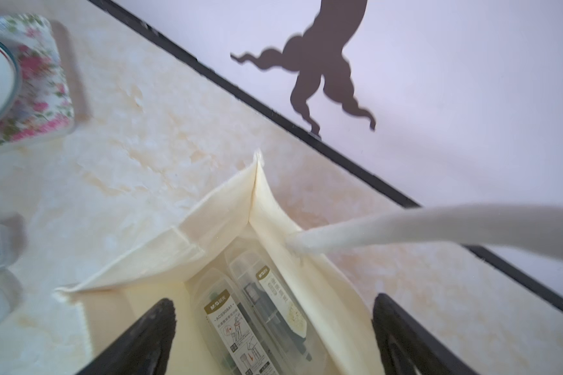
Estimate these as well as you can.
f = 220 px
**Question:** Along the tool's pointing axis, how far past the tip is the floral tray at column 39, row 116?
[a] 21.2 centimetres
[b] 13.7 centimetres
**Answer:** a

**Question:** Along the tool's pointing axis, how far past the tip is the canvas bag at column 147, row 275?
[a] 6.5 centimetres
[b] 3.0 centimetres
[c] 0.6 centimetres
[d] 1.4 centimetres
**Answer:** b

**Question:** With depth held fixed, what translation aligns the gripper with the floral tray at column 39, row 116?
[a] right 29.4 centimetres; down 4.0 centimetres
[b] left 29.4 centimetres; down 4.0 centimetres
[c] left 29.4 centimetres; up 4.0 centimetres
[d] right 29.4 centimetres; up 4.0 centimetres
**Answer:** c

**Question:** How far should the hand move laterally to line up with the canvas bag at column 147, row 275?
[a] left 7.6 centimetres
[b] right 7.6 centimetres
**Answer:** a

